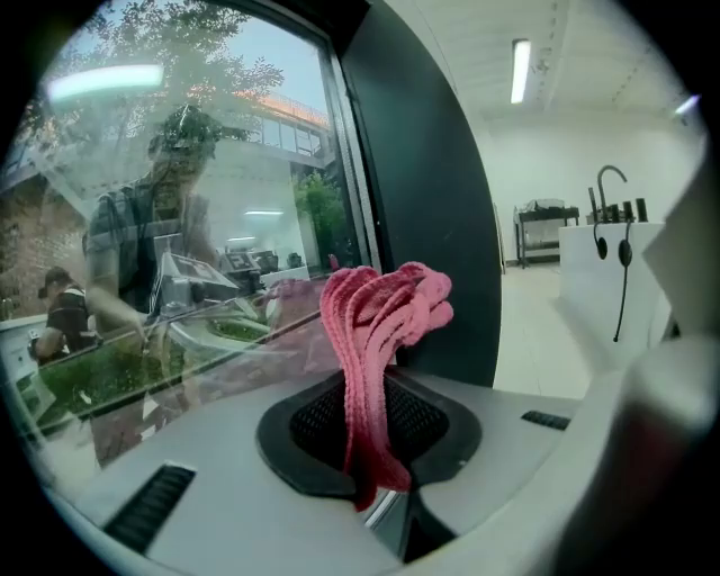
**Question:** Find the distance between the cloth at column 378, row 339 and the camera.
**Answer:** 9.4 cm

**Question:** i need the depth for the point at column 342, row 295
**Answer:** 10.3 cm

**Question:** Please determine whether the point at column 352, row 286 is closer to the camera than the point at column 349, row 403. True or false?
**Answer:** false

